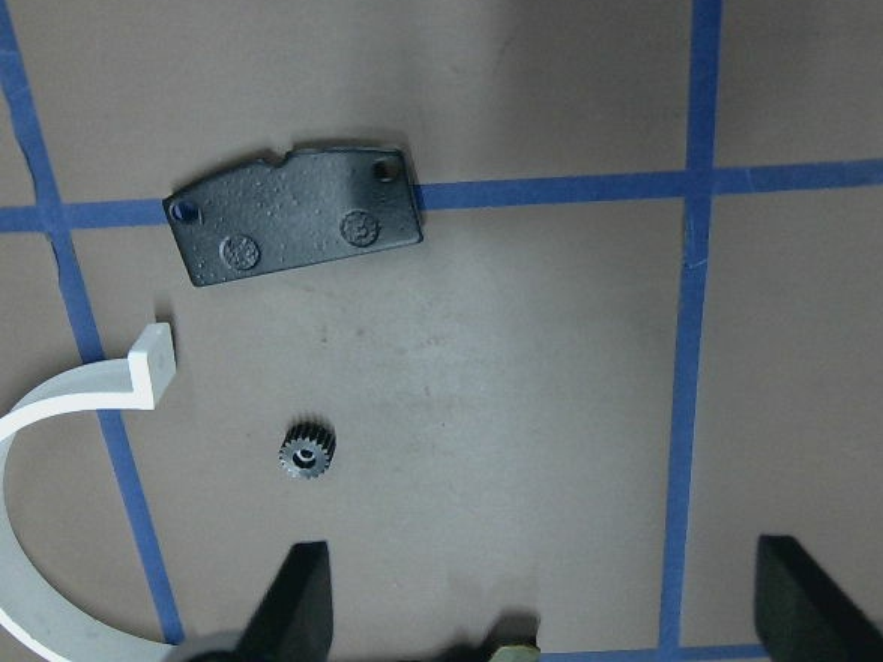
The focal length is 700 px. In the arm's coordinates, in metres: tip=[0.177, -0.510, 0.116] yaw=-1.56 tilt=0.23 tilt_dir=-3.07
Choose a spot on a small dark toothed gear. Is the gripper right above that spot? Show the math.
Small dark toothed gear: pixel (308, 445)
Going straight down, the gripper lands at: (511, 338)
Offset right in the picture ≈ -0.084 m
Offset up in the picture ≈ -0.042 m
Picture right, in the arm's axes = (cos(yaw), sin(yaw)) = (cos(-1.56), sin(-1.56)) = (0.011, -1.000)
Picture up, in the arm's axes = (-sin(yaw), cos(yaw)) = (1.000, 0.011)
Move = offset right × picture right + offset up × picture up = -0.084 × (0.011, -1.000) + (-0.042) × (1.000, 0.011) = (-0.043, 0.084) m
New position = tip + move = (0.177, -0.510) + (-0.043, 0.084) = (0.134, -0.426) m
Length of the move = √((-0.043)² + 0.084²) = 0.094 m
Lined up (within 0.02 m)? 0.094 ≥ 0.02, so no
